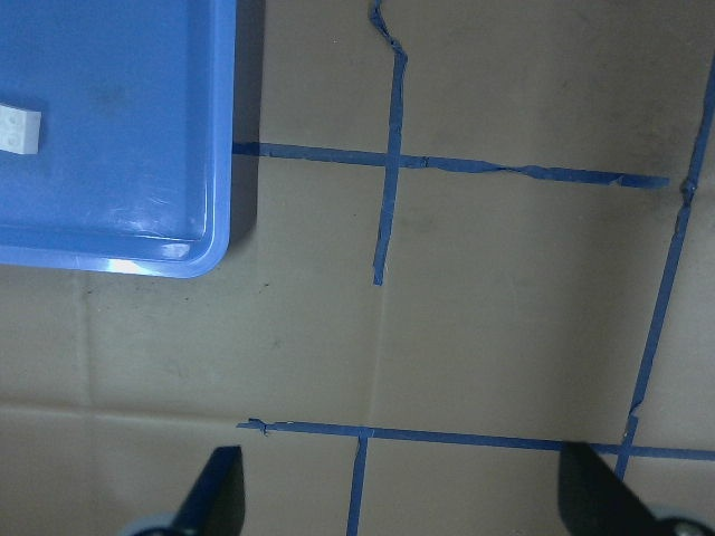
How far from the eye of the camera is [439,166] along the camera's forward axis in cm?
40.8

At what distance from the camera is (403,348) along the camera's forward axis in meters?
0.45

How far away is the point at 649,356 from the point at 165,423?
1.410 feet

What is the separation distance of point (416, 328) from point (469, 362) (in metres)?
0.06

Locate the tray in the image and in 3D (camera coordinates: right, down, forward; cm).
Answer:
(112, 251), at (-19.1, -1.3, 40.1)

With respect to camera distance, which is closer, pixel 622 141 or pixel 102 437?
pixel 622 141

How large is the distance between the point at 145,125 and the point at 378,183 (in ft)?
0.60

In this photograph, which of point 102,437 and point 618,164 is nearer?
point 618,164

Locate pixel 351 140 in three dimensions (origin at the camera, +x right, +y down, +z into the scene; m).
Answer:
(-0.007, -0.099, 0.402)

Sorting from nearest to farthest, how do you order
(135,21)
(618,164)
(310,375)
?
(135,21) → (618,164) → (310,375)

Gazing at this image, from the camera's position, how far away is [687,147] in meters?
0.41

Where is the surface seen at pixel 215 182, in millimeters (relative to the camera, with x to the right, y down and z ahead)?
(-106, -63, 380)

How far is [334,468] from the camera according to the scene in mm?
477

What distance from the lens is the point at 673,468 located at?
1.570 feet

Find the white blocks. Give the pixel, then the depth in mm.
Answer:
(21, 127), 383 mm

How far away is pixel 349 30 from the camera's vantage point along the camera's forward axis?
382 mm

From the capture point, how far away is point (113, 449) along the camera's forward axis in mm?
471

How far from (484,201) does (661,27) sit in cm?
18.0

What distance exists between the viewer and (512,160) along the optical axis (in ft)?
1.33
